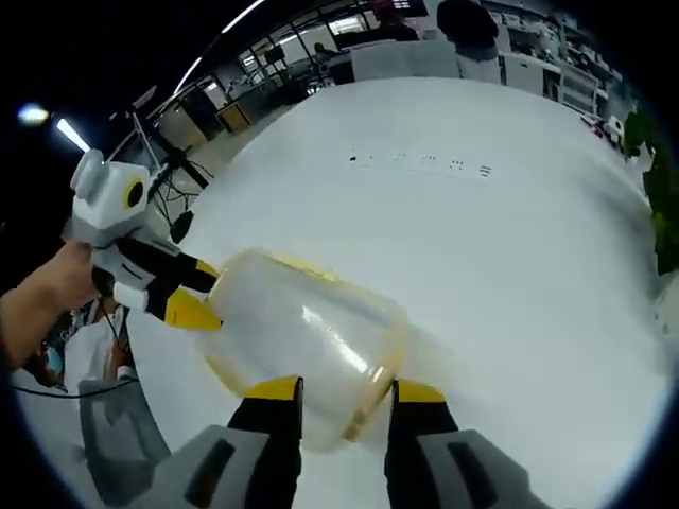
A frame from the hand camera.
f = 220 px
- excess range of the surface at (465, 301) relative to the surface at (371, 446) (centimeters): 3
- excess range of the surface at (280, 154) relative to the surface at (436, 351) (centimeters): 30
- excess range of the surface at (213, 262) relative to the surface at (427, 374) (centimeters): 18
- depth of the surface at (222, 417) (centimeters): 20
